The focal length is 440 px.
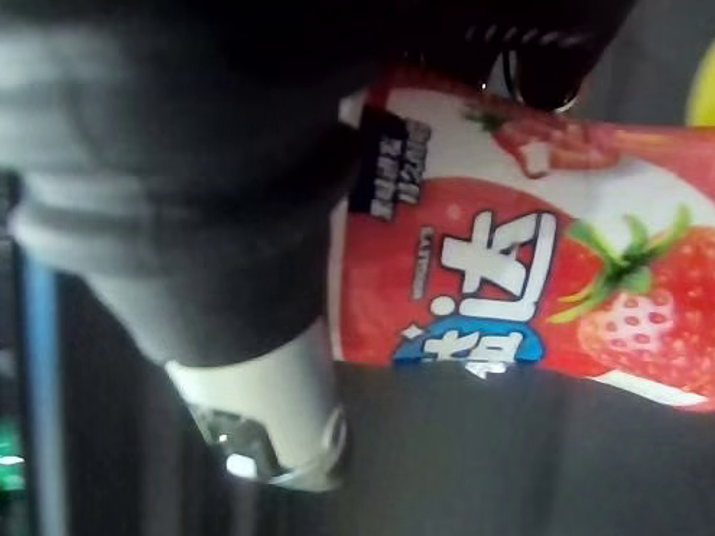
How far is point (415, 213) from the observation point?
81 millimetres

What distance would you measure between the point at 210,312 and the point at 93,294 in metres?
0.071

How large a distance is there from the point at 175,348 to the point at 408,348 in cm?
4.5

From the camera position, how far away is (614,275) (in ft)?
0.268

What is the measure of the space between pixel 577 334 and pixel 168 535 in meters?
0.160

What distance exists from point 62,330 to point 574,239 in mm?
124

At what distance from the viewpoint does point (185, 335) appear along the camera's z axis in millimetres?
68

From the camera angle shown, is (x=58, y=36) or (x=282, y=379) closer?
(x=58, y=36)

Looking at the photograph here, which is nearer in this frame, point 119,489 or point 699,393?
point 699,393

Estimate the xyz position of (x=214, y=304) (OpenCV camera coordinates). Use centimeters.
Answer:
(-2.1, 0.5, 6.5)

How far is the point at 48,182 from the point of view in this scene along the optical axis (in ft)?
0.176

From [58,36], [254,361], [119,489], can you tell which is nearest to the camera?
[58,36]

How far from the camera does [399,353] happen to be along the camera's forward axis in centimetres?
9.4

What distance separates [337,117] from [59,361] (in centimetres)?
10.4

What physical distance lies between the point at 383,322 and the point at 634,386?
0.057 metres

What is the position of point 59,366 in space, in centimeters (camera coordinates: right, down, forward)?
(-7.7, 2.5, 11.9)

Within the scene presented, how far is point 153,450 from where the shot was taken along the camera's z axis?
0.494 feet

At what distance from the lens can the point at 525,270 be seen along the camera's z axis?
8.3 cm

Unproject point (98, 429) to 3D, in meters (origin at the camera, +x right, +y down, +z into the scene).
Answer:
(-0.075, 0.047, 0.132)

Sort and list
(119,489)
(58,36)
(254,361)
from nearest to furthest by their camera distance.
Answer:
(58,36) < (254,361) < (119,489)

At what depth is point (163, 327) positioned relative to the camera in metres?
0.067

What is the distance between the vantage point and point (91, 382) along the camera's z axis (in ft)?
0.413

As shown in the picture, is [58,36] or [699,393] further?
[699,393]
